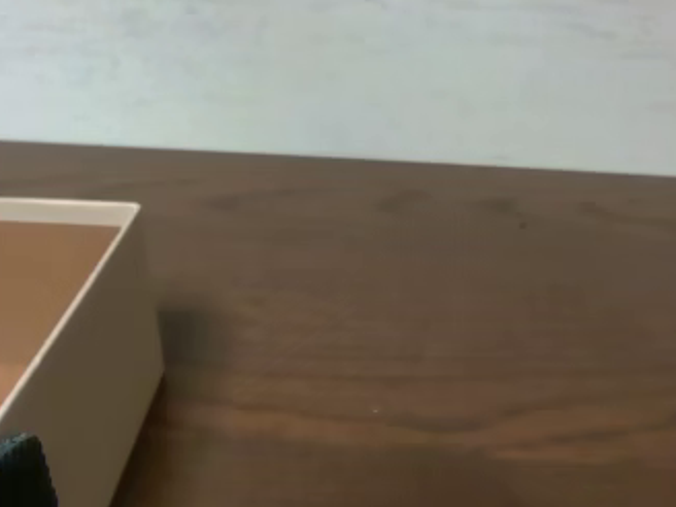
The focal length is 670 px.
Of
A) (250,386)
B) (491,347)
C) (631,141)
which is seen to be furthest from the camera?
(631,141)

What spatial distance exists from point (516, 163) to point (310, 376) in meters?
0.328

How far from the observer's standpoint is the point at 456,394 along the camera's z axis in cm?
34.9

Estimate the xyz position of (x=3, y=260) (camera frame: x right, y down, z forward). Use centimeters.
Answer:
(-15.9, 0.3, 32.2)

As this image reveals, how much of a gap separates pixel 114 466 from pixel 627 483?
228 millimetres

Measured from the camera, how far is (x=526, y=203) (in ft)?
1.762

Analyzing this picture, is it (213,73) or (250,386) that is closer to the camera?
(250,386)

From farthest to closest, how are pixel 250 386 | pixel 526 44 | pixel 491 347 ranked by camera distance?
pixel 526 44 > pixel 491 347 > pixel 250 386

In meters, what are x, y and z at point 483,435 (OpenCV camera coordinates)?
(0.071, 0.089, 0.325)

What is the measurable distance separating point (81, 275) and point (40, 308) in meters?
0.033

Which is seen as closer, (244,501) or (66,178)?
(244,501)

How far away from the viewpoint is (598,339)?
39.2 cm

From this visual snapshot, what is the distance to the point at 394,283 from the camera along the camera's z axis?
43.8 centimetres

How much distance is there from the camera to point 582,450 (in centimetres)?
31.8

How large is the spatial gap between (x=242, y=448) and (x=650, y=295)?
0.282 meters

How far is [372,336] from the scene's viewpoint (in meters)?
0.391

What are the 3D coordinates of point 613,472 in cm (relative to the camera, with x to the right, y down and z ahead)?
(12.8, 10.2, 30.6)

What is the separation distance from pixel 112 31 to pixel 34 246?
314 millimetres

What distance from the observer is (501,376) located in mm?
362

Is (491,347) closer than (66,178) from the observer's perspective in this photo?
Yes

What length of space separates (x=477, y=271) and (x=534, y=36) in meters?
0.216

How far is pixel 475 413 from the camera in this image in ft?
1.112

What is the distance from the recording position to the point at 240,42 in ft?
1.838
